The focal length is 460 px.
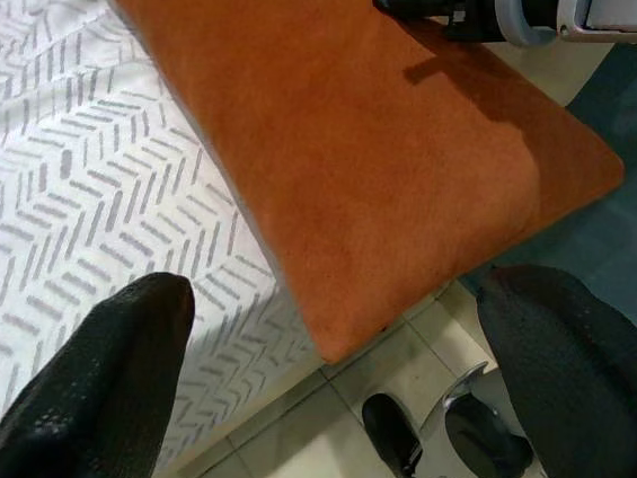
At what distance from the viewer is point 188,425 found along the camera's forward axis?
0.438 meters

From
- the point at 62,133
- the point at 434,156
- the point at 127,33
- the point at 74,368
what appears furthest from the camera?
the point at 127,33

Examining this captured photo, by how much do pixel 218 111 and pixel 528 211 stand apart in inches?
9.61

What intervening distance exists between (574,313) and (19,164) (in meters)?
0.424

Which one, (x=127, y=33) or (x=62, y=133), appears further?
(x=127, y=33)

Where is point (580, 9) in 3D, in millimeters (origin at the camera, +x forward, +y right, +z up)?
(236, 134, 118)

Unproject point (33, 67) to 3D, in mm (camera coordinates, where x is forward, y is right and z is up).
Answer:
(433, -277, 167)

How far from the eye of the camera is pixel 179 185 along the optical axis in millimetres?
374

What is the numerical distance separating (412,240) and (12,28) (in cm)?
47.1

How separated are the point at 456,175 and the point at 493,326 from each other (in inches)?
8.51

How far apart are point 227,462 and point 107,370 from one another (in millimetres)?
728

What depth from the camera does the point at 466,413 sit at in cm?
42.6

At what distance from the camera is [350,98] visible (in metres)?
0.322

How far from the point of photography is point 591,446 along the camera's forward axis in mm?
66

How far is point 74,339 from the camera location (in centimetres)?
6.9

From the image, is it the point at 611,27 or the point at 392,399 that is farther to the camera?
the point at 392,399

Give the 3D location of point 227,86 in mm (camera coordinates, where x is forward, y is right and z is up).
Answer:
(362, -73, 122)

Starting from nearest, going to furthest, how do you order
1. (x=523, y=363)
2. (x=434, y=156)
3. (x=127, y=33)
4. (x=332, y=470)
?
(x=523, y=363), (x=434, y=156), (x=127, y=33), (x=332, y=470)

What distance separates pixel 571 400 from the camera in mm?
70

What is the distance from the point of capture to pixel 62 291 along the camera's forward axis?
323 mm

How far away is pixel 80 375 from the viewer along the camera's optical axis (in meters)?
0.061

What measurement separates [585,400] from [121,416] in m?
0.068

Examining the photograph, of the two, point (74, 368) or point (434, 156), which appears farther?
point (434, 156)
